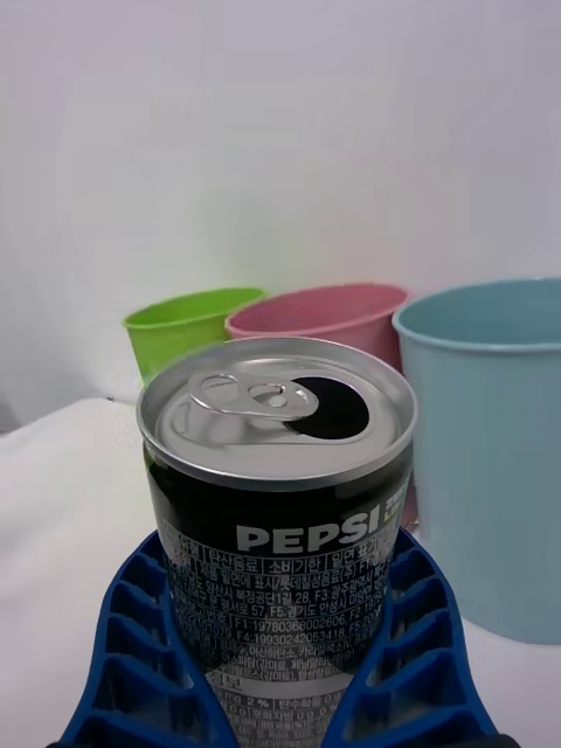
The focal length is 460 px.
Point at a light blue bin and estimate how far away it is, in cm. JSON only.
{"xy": [487, 382], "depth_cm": 25.2}
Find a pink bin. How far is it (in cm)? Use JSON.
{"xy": [303, 316], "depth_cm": 48.3}
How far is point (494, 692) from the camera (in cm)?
29.0
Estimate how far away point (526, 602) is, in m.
0.304
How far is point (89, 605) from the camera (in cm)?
41.9
